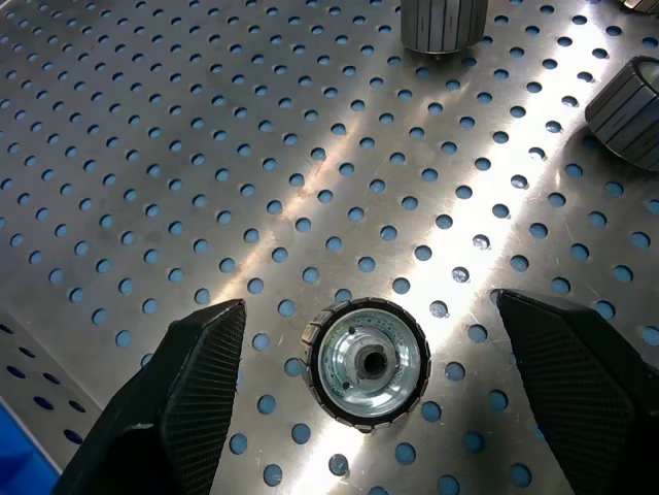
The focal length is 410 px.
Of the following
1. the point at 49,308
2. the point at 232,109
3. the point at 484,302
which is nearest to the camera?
the point at 484,302

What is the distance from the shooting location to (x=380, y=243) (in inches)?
6.35

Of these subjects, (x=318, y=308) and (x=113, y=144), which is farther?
(x=113, y=144)

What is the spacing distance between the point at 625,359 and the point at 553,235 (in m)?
0.09

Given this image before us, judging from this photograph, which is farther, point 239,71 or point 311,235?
point 239,71

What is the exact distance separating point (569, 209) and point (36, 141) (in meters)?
0.26

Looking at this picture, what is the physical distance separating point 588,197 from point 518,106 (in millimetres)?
51

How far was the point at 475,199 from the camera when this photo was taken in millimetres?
161

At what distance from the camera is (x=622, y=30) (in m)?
0.18

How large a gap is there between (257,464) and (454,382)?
7.3cm

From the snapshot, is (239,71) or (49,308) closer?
(49,308)

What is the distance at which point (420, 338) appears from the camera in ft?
0.38

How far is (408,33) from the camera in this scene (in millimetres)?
182

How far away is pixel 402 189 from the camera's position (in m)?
0.17

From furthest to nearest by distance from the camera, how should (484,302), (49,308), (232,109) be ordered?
(232,109), (49,308), (484,302)

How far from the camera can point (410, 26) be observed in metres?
0.18

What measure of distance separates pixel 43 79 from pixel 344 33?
0.17m

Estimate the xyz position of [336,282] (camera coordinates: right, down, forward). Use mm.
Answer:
(3, 13, 158)

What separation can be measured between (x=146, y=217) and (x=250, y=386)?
91mm

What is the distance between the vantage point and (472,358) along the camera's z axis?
139 millimetres

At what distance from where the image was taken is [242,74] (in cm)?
20.7

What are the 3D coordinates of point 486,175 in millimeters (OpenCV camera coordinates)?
(65, -30, 165)

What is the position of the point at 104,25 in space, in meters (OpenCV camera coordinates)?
(-0.134, -0.135, 0.239)
